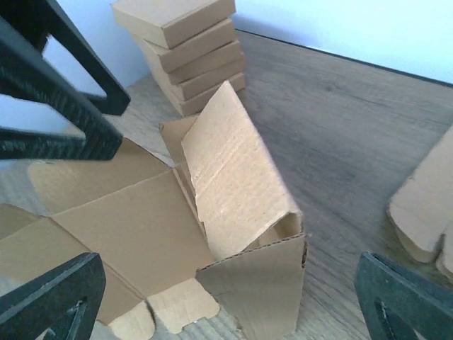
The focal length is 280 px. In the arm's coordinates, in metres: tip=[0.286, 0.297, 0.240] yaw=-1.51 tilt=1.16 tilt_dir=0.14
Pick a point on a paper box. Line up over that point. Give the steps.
Paper box: at (221, 35)
Where the gripper would land: below the image
Offset right in the image ≈ -0.029 m
Offset up in the image ≈ 0.415 m
Image right, in the arm's axes = (cos(yaw), sin(yaw)) = (cos(-1.51), sin(-1.51)) = (0.061, -0.998)
Image up, in the arm's axes = (-sin(yaw), cos(yaw)) = (0.998, 0.061)
Move = offset right · image right + offset up · image up = -0.029 · (0.061, -0.998) + 0.415 · (0.998, 0.061) = (0.412, 0.054) m
Goal = tip + move = (0.286, 0.297) + (0.412, 0.054) = (0.698, 0.351) m
Length of the move = √(0.412² + 0.054²) = 0.416 m
Already lined up (within 0.02 m)? 0.416 ≥ 0.02, so no
